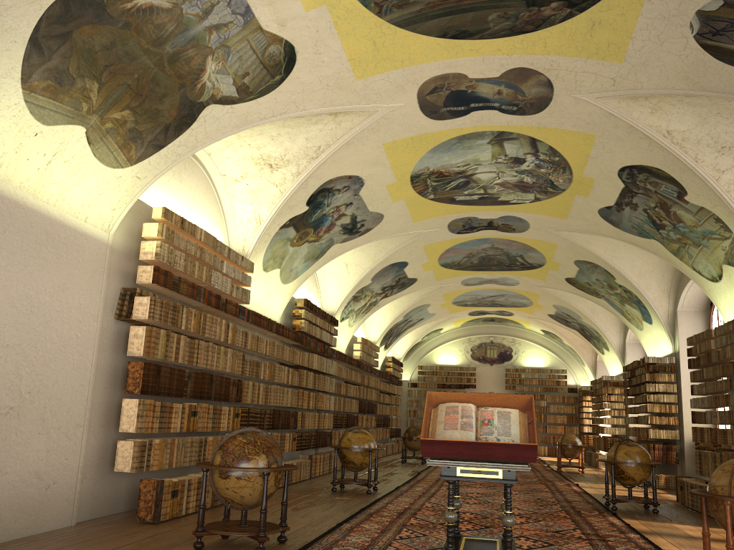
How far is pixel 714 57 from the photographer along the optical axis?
889 cm

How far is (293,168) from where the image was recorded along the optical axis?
42.8 feet

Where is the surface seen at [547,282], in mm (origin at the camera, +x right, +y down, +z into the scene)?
(7086, -204, 24983)

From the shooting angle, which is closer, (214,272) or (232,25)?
(232,25)

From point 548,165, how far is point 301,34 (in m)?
7.20

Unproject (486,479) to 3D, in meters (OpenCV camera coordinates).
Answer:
(1.31, 2.11, 7.00)

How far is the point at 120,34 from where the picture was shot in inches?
303

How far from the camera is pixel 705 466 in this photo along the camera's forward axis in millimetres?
13837

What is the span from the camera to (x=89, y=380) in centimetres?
911

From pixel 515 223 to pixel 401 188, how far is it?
4768 millimetres

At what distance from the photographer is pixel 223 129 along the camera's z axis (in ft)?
34.0

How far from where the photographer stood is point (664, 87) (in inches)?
396

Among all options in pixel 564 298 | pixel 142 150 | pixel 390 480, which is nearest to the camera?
pixel 142 150

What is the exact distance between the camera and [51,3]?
6827 millimetres

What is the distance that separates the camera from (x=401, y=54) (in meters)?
10.2

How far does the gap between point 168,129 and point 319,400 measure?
36.8ft

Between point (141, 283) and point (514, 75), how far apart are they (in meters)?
7.07

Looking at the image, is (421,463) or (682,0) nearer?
(682,0)

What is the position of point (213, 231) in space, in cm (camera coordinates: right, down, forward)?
(-322, -118, 1336)

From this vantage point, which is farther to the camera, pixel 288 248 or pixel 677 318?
pixel 677 318

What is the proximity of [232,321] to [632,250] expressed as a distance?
11779mm

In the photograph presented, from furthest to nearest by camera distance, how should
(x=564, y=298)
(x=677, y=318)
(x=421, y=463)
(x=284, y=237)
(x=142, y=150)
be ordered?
(x=564, y=298) → (x=421, y=463) → (x=677, y=318) → (x=284, y=237) → (x=142, y=150)

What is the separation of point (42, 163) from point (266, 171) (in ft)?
18.3
